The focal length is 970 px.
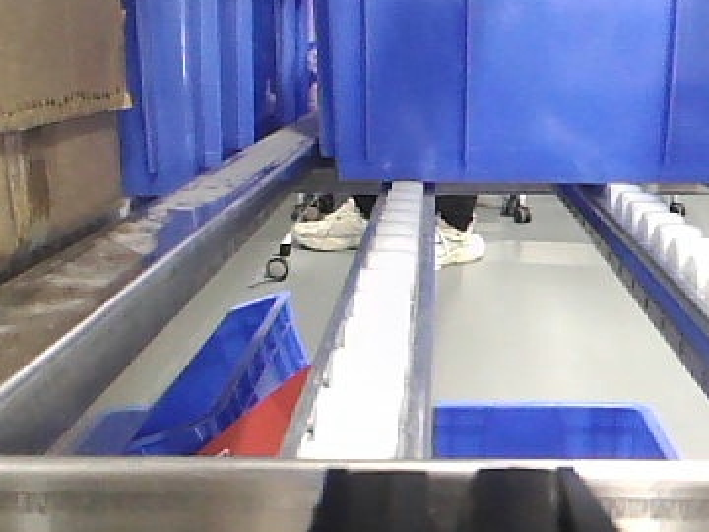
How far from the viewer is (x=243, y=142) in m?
0.73

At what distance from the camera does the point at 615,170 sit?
670 millimetres

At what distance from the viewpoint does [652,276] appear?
473 mm

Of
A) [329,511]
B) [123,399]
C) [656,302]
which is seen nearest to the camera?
[329,511]

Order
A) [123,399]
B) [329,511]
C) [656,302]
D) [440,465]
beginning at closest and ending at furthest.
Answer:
1. [329,511]
2. [440,465]
3. [123,399]
4. [656,302]

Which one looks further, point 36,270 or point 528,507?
point 36,270

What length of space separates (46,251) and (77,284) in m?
0.10

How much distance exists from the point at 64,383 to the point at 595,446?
871mm

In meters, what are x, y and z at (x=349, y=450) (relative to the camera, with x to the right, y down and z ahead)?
(-0.001, 0.047, 0.248)

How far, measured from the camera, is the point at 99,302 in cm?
33.3

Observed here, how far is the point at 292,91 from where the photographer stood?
0.96m

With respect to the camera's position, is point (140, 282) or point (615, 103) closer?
point (140, 282)

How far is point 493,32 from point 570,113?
76 mm

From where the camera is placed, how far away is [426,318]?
1.213 feet

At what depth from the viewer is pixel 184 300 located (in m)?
0.42

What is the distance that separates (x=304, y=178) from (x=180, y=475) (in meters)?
0.54

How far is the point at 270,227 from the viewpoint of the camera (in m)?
0.64

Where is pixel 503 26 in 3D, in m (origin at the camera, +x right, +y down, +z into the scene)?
(0.099, -0.160, 0.644)

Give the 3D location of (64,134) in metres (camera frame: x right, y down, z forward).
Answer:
(-0.129, -0.059, 0.450)

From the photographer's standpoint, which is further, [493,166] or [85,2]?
[493,166]

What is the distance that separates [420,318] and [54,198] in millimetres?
181

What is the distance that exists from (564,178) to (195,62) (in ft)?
0.84

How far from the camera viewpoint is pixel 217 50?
25.54 inches
